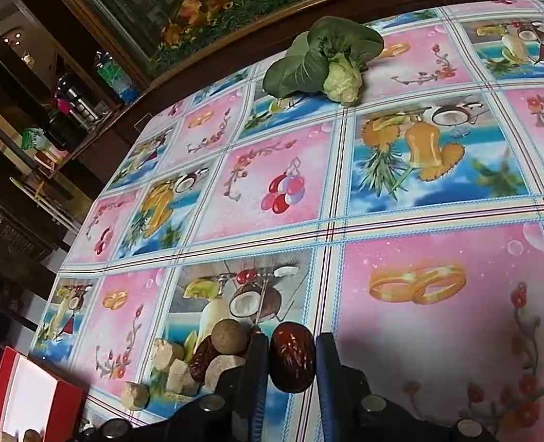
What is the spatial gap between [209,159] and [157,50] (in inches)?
48.59

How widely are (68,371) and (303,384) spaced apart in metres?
0.317

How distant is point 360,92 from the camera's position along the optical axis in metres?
0.309

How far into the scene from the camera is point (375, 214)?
0.655 ft

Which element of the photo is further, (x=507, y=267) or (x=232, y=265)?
(x=232, y=265)

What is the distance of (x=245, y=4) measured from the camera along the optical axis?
103.6cm

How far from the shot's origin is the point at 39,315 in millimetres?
2460

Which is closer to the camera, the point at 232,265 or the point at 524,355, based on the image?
the point at 524,355

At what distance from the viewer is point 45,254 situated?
3189mm

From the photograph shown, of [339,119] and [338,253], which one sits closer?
[338,253]

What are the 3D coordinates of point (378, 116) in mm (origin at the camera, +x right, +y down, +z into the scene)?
(95, -99, 269)

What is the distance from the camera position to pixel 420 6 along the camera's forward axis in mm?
817

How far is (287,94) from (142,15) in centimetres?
121.3

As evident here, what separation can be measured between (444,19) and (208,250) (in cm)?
39.3

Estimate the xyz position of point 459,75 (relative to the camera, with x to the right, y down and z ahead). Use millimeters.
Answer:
(183, -154, 254)

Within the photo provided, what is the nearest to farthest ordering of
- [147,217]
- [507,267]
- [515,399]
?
[515,399], [507,267], [147,217]

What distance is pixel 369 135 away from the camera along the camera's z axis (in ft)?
0.840

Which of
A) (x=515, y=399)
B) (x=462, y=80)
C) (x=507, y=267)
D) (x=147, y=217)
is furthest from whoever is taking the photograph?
(x=147, y=217)

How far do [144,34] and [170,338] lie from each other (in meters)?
1.460

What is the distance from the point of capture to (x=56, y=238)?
3035 mm

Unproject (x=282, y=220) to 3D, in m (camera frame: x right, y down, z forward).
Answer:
(0.008, 0.000, 0.242)

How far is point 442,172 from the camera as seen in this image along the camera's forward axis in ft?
0.636

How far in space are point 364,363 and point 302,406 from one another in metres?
0.040
